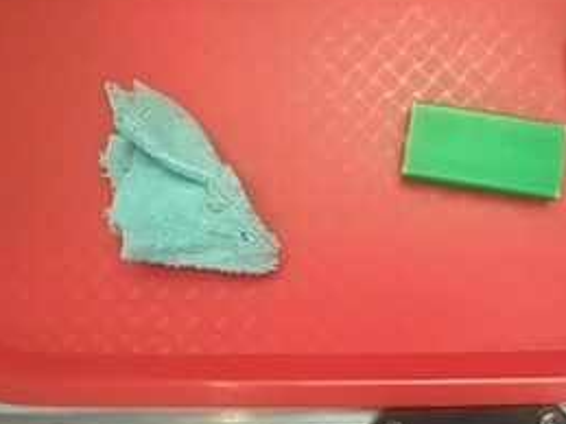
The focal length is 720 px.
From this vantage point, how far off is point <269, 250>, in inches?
10.6
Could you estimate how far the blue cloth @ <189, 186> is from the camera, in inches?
10.7
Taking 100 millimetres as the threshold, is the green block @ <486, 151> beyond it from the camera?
yes
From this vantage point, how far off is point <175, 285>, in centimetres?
29.3
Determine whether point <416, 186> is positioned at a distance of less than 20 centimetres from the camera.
no
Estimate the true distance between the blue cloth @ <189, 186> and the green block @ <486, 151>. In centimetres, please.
11.0
